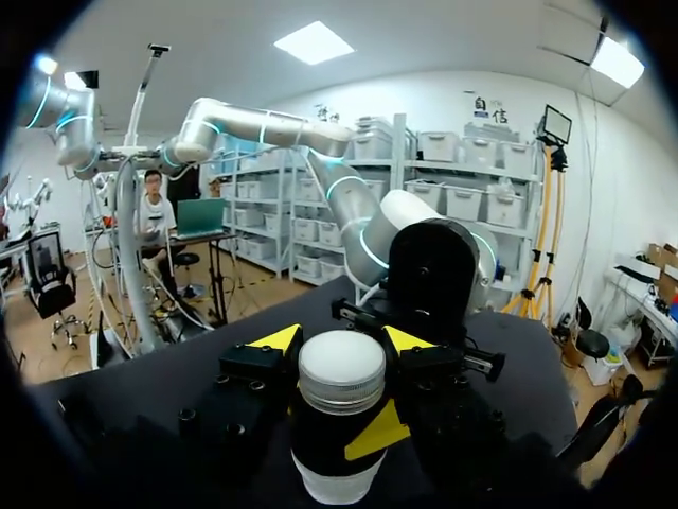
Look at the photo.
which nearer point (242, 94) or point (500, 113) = point (500, 113)
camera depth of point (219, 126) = 1.6 feet
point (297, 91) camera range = 8.7 feet
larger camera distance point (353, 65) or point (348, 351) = point (353, 65)
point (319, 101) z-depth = 8.4 feet
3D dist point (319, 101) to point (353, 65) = 2.6 feet
